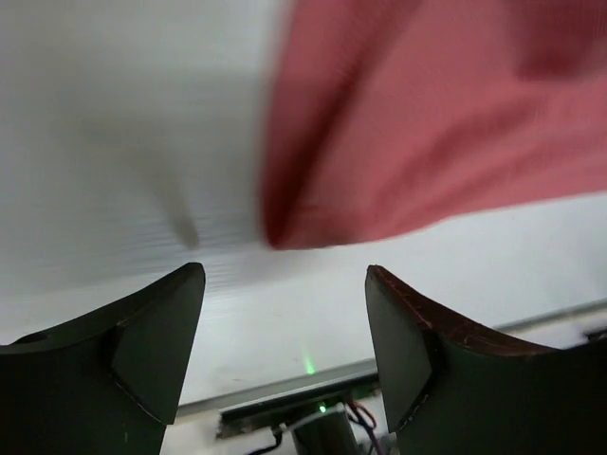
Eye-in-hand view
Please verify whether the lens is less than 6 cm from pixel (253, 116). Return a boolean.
false
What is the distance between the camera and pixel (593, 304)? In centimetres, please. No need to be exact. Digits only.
46
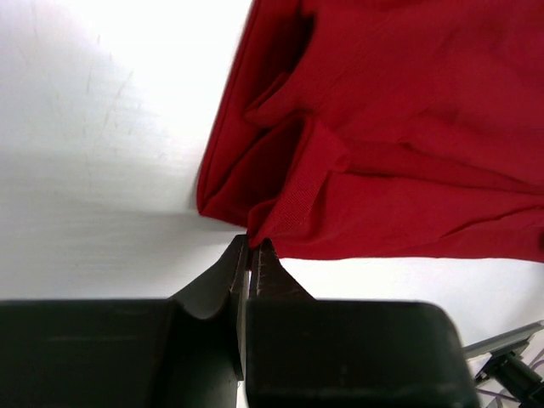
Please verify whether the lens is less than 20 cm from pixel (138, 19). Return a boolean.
true
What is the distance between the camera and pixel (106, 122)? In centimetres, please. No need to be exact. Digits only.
13
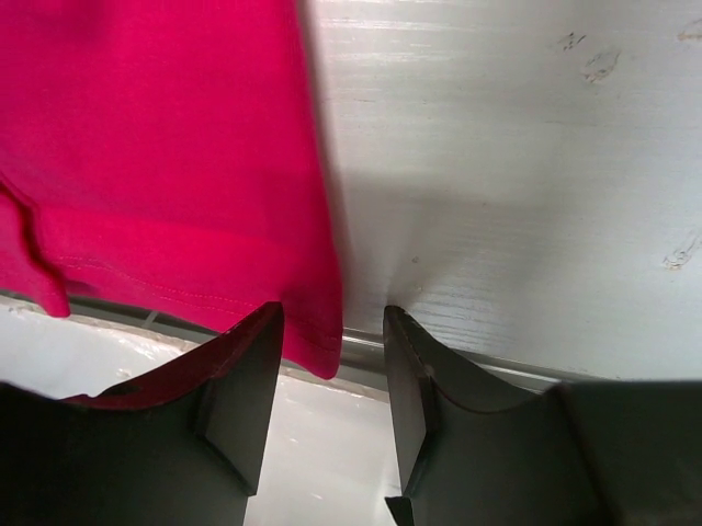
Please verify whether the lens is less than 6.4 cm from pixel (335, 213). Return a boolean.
false
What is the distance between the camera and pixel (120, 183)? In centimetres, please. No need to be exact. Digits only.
14
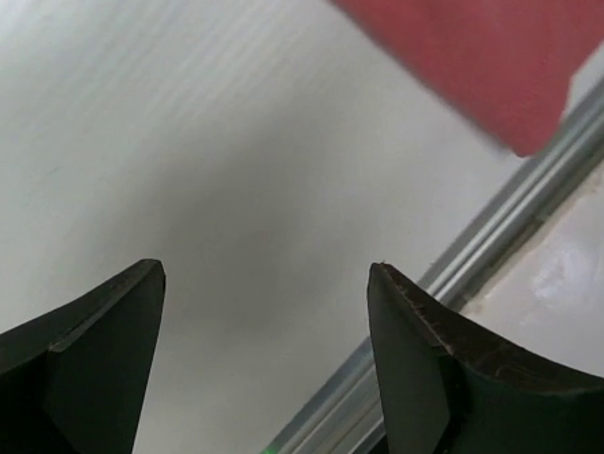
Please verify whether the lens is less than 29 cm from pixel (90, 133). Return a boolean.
true
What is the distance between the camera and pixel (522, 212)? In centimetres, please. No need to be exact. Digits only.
25
